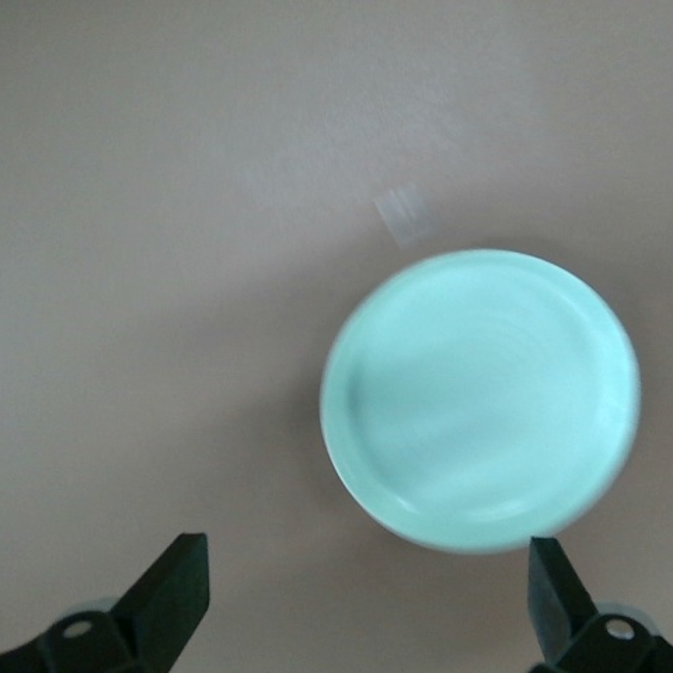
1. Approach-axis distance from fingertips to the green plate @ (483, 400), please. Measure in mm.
153 mm
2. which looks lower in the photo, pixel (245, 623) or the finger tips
pixel (245, 623)
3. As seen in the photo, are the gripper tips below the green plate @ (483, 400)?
yes
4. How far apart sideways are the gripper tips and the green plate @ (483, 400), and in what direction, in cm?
right by 6 cm
